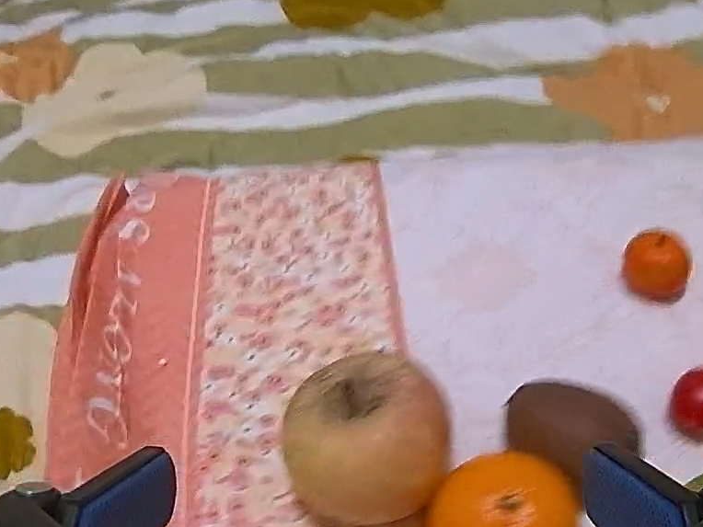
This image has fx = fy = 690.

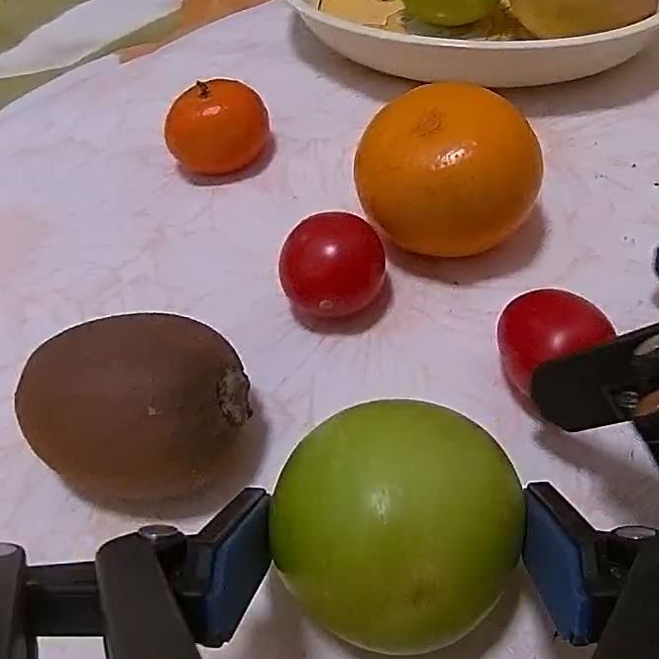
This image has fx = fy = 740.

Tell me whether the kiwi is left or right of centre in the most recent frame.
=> left
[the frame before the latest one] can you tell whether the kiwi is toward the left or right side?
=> right
